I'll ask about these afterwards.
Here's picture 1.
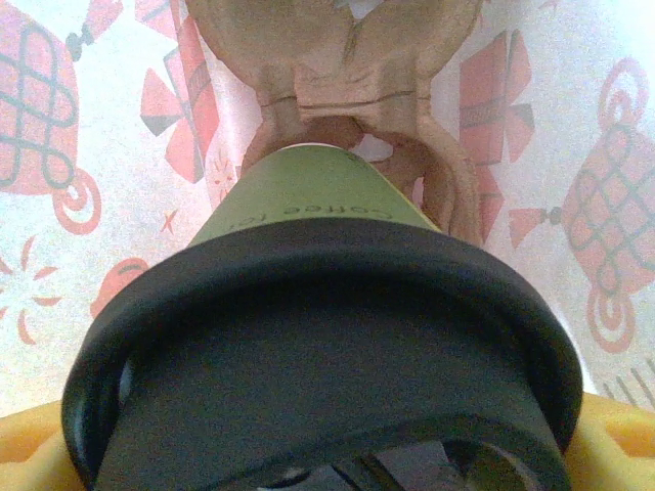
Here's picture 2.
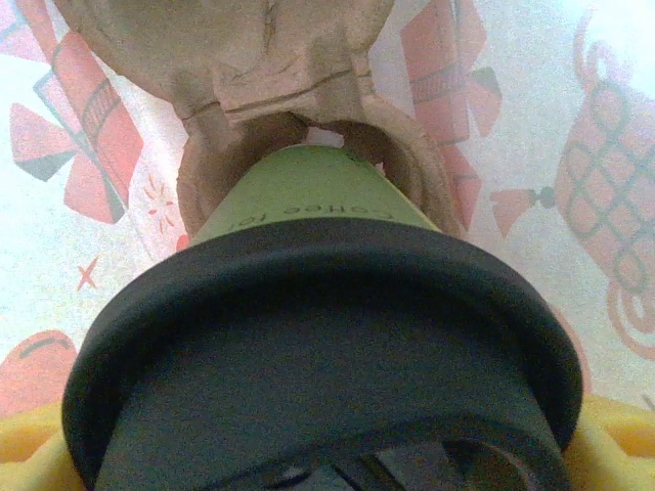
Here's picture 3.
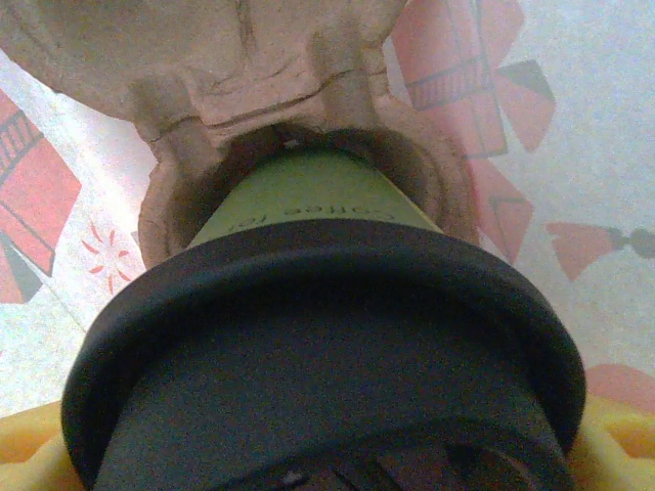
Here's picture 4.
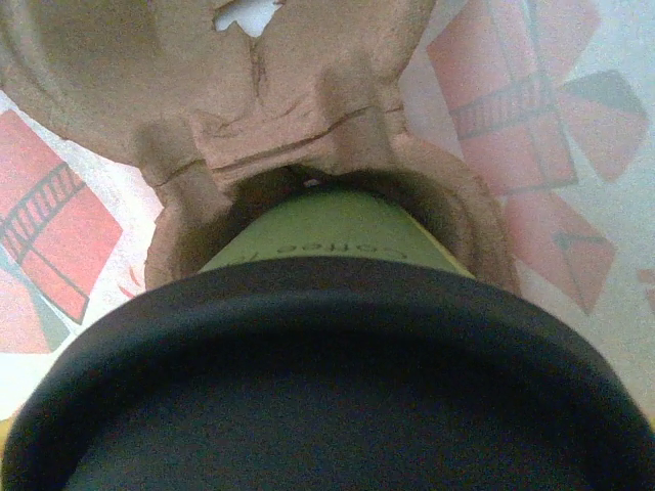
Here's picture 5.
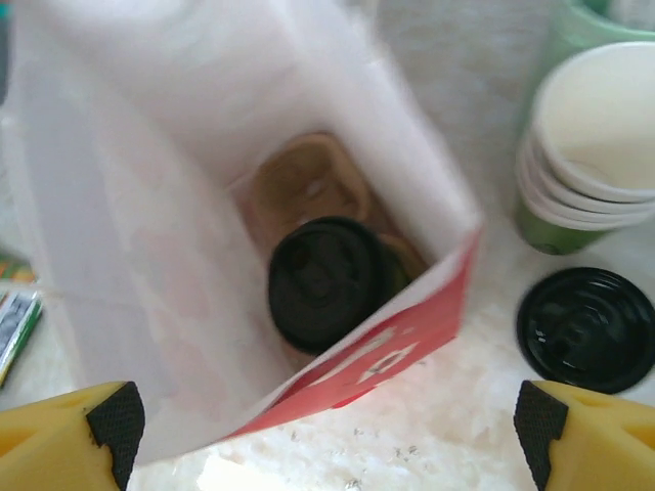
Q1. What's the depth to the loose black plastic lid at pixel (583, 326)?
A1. 29.6 cm

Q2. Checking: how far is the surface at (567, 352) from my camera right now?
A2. 29.7 cm

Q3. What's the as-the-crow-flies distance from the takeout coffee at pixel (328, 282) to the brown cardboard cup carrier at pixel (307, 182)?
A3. 16.0 cm

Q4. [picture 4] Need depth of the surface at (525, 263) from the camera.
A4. 15.0 cm

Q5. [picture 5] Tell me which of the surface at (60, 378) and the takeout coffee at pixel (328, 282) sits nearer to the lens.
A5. the takeout coffee at pixel (328, 282)

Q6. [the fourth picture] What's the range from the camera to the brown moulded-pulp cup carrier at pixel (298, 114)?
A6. 11.0 cm

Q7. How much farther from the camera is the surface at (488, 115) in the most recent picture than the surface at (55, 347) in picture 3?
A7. 20.2 cm

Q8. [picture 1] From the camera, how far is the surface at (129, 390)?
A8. 6.8 cm

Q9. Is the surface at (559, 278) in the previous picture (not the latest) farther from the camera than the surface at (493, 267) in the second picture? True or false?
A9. true

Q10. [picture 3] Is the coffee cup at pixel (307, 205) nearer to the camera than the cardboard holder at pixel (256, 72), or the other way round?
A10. the coffee cup

